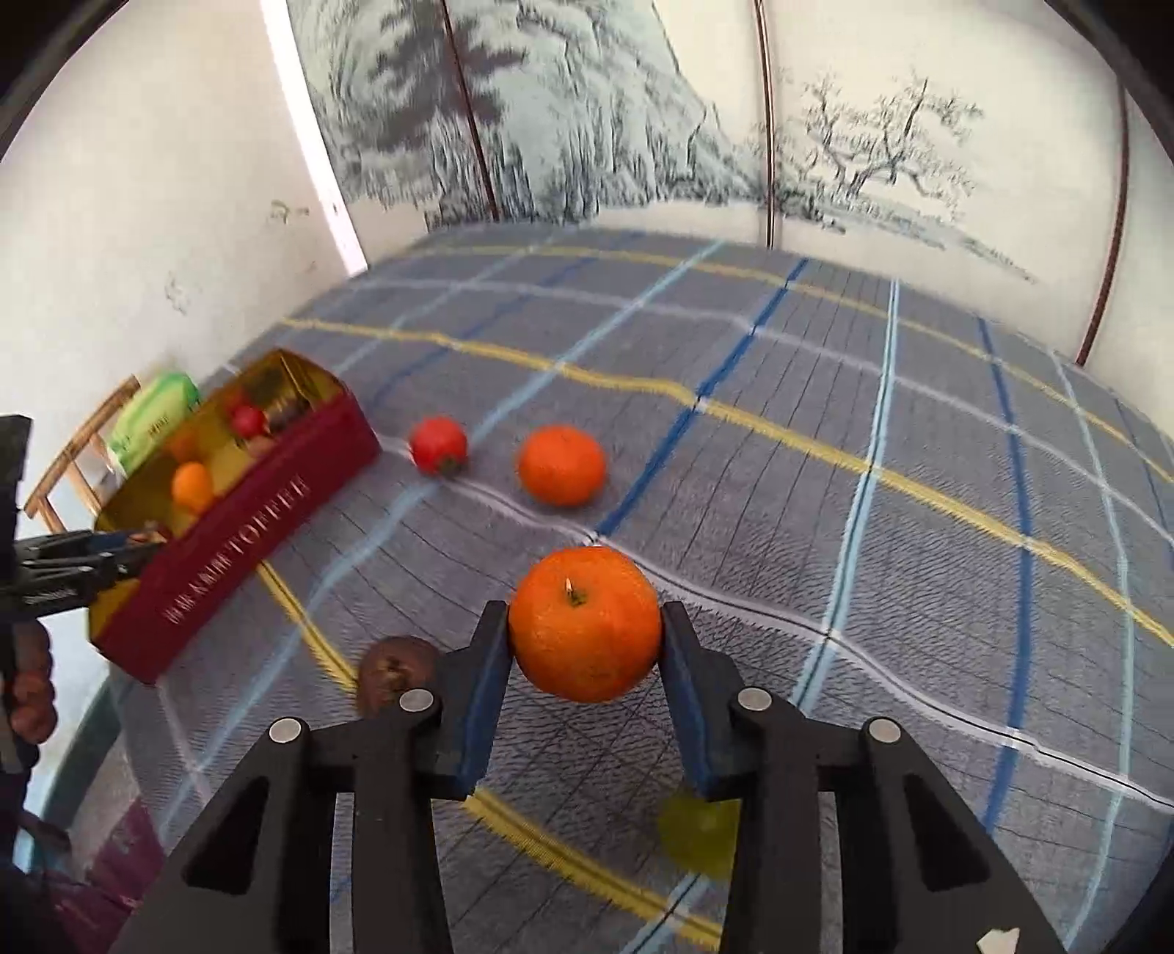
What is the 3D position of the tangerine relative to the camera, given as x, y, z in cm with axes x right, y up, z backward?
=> (0.0, -3.1, -10.1)
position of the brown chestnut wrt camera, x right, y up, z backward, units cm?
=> (-6.8, -6.1, -14.1)
